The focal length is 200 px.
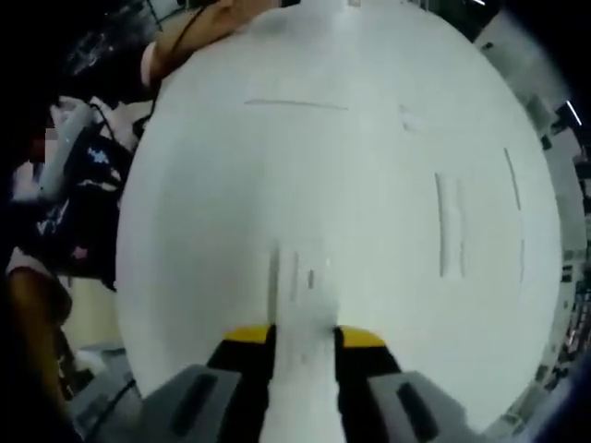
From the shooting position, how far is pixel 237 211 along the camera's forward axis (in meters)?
0.142

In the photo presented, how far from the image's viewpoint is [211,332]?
5.15 inches

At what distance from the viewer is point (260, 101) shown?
0.504ft

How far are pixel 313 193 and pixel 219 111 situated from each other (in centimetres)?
13.0

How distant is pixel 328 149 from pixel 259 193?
0.069 metres

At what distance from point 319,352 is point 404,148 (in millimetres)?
193

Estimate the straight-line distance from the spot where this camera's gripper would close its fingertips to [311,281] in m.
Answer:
0.024

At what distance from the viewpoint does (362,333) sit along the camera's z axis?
96mm

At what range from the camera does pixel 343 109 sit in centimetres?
15.6

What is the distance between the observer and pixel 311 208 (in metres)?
0.145

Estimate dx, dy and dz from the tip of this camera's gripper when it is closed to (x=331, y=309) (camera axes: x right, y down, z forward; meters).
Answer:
(0.009, -0.003, 0.002)

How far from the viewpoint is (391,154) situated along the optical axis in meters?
0.154

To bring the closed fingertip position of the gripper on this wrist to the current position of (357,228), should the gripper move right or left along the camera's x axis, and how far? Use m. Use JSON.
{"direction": "right", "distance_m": 0.031}

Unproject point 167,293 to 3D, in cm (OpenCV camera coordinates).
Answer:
(-11.6, 4.9, 13.2)

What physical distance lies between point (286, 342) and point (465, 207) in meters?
0.218

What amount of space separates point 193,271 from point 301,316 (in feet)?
0.298

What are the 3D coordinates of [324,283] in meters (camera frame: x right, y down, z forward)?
(0.015, 0.034, 0.134)

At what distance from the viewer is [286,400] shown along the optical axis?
0.120 metres

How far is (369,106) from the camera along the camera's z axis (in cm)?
15.9

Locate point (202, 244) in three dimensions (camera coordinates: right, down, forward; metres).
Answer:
(-0.078, 0.007, 0.138)

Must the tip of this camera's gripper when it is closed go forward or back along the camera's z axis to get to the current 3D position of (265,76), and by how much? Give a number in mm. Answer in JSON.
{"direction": "forward", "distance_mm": 31}

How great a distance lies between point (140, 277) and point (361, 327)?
20.1cm
